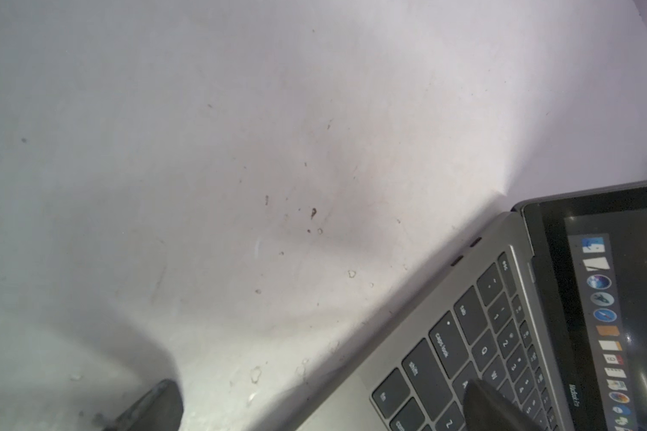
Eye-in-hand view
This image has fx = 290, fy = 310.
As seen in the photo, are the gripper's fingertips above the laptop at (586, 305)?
No.
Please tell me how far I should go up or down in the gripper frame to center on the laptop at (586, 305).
Down by 20 mm.
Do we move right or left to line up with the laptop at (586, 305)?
Right.
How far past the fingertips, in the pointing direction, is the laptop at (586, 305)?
Around 66 mm.
